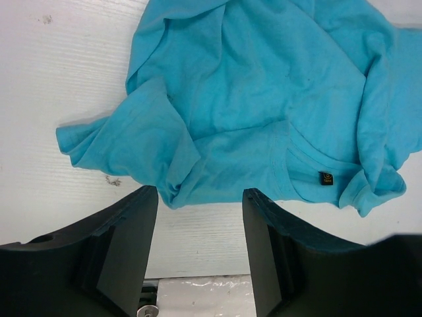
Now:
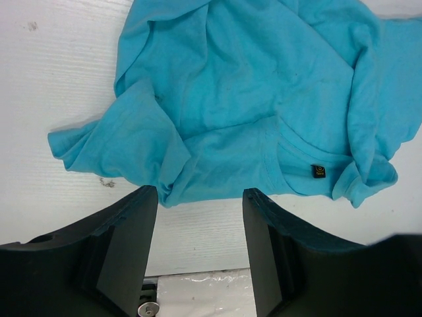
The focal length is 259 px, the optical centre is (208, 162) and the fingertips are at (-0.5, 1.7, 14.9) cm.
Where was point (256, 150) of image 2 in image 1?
[265, 154]
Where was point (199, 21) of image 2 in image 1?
[215, 21]
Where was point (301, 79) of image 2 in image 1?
[313, 85]
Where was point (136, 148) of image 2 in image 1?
[144, 147]
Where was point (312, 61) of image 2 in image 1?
[325, 67]
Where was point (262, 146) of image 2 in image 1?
[271, 150]
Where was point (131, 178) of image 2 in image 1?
[138, 177]
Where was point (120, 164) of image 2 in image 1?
[127, 163]
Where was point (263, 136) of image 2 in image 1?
[273, 140]
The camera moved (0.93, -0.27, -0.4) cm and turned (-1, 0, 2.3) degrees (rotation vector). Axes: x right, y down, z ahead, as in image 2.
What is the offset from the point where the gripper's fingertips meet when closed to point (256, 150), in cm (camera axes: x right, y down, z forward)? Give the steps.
In image 1: (265, 154)
Lens distortion: small
With the camera's turn undone = (265, 154) rotated by (1, 0, -2.3) degrees = (265, 147)
Parallax in x = 265 - 256 = 9 px, too small to triangulate
Depth: about 30.1 cm
Right of the camera = (x - centre x) * depth / focal length = (256 - 208) * 30.1 / 259 = 5.6 cm
Down from the camera = (y - centre y) * depth / focal length = (150 - 162) * 30.1 / 259 = -1.4 cm
From the fingertips = (right, down, depth) - fingertips = (5.6, -1.4, 30.1) - (-0.5, 1.7, 14.9) = (6.1, -3.1, 15.2) cm
Between the fingers? no
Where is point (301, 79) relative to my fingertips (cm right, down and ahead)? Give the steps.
In image 1: (313, 85)
Lens distortion: small
With the camera's turn undone = (313, 85) rotated by (1, 0, -2.3) degrees = (310, 76)
Parallax in x = 310 - 301 = 9 px, too small to triangulate
Depth: about 28.7 cm
Right of the camera = (x - centre x) * depth / focal length = (301 - 208) * 28.7 / 259 = 10.3 cm
Down from the camera = (y - centre y) * depth / focal length = (79 - 162) * 28.7 / 259 = -9.2 cm
From the fingertips = (right, down, depth) - fingertips = (10.3, -9.2, 28.7) - (-0.5, 1.7, 14.9) = (10.8, -10.9, 13.8) cm
Between the fingers? no
